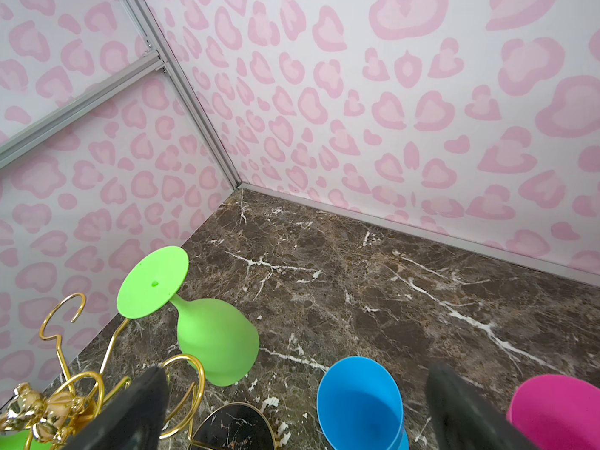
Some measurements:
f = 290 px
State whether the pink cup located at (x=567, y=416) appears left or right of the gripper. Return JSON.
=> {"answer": "right"}
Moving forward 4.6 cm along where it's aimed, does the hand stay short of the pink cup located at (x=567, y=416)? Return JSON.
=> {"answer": true}
